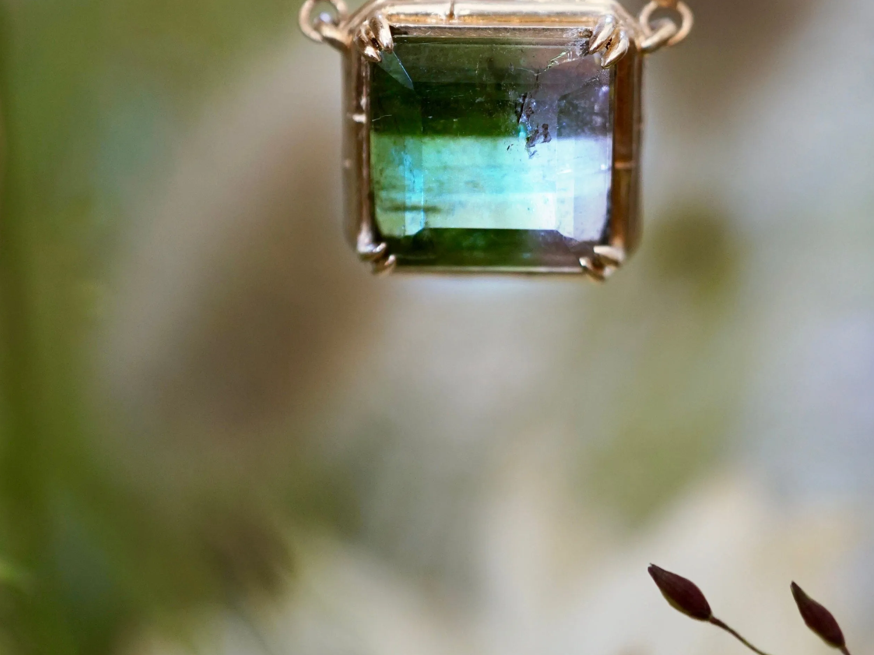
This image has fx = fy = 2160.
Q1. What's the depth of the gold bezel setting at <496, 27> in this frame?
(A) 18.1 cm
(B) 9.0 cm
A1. (B)

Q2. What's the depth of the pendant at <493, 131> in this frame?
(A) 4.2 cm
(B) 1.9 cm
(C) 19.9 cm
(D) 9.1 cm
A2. (D)

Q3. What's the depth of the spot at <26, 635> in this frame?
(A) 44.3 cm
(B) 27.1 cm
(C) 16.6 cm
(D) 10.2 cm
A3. (D)

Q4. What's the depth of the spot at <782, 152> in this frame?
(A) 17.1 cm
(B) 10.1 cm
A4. (B)

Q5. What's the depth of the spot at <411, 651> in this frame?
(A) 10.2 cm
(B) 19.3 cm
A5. (A)

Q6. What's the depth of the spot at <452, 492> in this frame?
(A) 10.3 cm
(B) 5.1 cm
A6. (A)

